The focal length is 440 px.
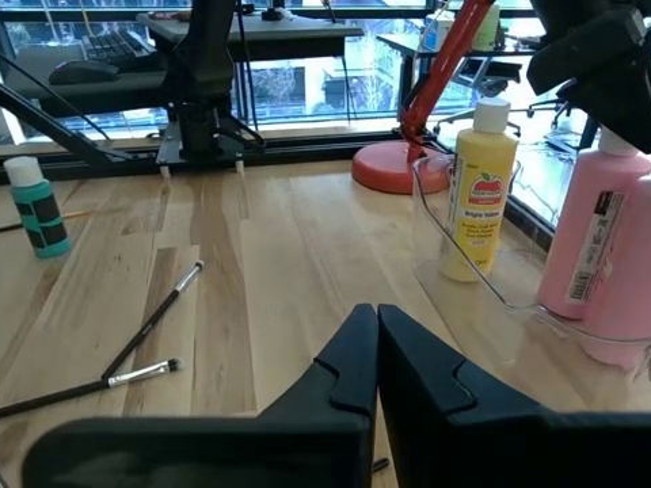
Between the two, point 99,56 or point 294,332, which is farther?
point 99,56

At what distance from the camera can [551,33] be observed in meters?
0.280

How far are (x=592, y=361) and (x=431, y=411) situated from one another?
334 mm

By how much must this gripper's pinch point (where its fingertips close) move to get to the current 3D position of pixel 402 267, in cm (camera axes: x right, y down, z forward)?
(6.3, 0.5, 33.2)

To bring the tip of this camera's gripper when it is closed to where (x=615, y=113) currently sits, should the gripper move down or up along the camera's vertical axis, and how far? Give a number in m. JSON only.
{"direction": "up", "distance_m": 0.104}

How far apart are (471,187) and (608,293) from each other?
5.10 inches

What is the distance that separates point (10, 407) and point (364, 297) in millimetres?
273

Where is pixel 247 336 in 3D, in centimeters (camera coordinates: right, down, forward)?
(-6.3, 7.5, 35.7)

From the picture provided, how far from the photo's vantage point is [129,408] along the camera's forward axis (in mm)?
298

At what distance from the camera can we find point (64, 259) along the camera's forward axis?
1.499 feet

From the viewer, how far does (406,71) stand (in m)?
2.507

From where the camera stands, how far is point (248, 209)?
554mm

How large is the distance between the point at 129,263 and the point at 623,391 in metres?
0.443

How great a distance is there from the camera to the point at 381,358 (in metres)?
0.083

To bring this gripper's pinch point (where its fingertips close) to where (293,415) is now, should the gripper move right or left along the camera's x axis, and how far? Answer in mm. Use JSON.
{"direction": "left", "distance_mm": 18}

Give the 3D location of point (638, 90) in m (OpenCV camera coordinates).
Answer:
(0.193, -0.095, 0.263)

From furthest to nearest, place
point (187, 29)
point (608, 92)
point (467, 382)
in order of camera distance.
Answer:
1. point (187, 29)
2. point (608, 92)
3. point (467, 382)

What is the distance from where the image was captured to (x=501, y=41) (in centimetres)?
240.8

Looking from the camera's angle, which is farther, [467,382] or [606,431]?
[467,382]

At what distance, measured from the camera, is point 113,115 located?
0.914 metres

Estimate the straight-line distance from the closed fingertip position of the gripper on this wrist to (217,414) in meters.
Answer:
0.224

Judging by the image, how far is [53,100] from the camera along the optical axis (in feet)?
2.744

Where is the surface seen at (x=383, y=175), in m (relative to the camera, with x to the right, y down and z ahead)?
(0.078, -0.093, 0.593)

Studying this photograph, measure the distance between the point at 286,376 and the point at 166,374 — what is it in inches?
3.47

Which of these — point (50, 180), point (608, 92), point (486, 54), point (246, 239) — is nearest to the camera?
point (608, 92)

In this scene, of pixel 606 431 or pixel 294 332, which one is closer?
pixel 606 431

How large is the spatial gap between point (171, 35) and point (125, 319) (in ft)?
1.356
